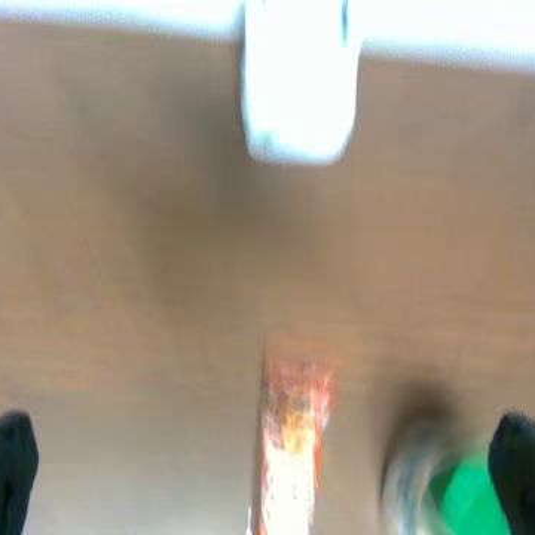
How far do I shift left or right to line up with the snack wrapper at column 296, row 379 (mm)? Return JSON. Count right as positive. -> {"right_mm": 28}
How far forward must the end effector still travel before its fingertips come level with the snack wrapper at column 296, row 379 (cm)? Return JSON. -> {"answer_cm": 22.2}
